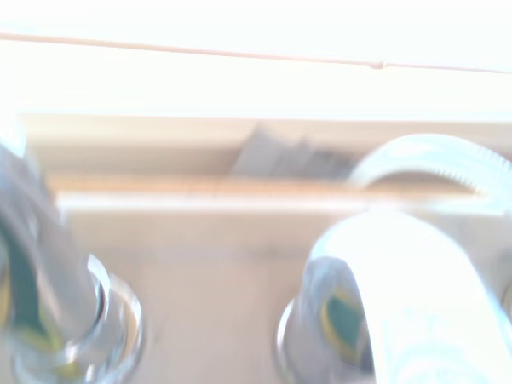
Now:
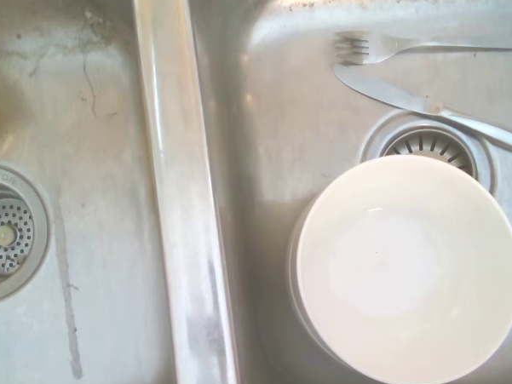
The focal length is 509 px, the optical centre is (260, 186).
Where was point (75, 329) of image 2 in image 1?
out of view
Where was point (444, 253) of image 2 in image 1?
out of view
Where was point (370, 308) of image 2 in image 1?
out of view
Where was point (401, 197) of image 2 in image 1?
out of view
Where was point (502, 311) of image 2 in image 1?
out of view
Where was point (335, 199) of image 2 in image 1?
out of view
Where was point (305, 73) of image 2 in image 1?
out of view
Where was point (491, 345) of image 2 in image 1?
out of view
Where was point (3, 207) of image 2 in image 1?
out of view
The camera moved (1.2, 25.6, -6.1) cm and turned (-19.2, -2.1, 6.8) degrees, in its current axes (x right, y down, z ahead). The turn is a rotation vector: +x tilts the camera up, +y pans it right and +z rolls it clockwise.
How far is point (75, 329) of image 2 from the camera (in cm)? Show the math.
In image 1: out of view, so can't triangulate
Estimated depth ≈ 43.2 cm
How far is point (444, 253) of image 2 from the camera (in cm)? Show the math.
In image 1: out of view, so can't triangulate
Estimated depth ≈ 37.1 cm
